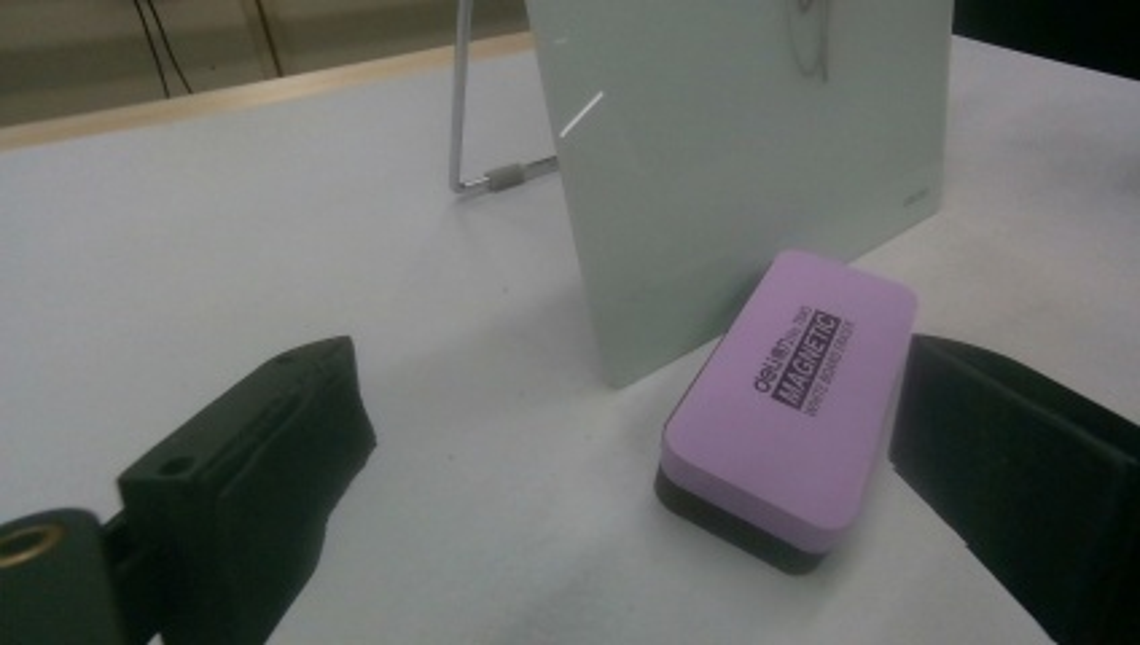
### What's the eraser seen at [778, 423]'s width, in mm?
about 50 mm

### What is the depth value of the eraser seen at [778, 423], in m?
about 0.160 m

